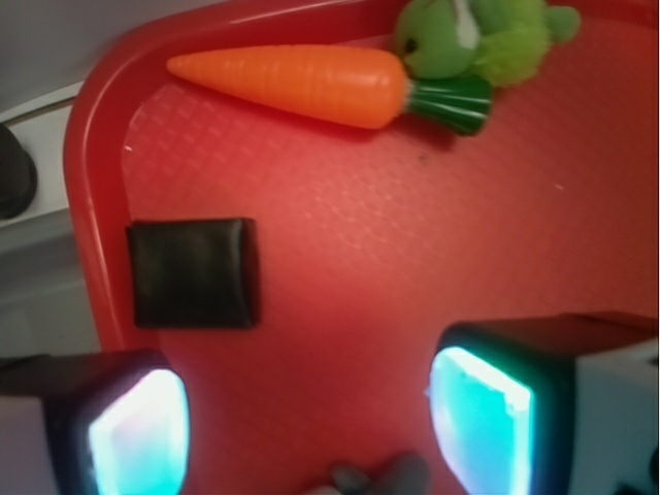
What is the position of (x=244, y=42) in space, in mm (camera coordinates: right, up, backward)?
(-27, 84, -132)

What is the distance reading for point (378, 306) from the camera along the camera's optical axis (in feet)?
0.48

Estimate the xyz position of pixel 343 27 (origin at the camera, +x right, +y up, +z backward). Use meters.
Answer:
(0.012, 0.092, -0.135)

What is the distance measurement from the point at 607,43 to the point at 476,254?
0.13 meters

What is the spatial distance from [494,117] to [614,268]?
92mm

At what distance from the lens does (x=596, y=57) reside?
146 mm

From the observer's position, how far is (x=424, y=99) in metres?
0.12

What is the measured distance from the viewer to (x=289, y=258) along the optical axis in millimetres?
143

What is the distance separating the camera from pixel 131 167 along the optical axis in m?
0.14

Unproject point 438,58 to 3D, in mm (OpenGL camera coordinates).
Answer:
(44, 68, -115)

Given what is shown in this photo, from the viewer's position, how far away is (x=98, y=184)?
0.434ft

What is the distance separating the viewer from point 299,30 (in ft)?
0.43

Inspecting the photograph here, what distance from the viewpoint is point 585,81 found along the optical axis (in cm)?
14.6

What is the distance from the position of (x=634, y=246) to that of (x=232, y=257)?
185 millimetres

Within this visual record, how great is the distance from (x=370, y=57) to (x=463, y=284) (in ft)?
0.32

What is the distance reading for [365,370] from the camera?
0.15 metres

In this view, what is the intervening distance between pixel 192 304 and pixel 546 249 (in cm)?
15.2

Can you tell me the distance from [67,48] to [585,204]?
235mm
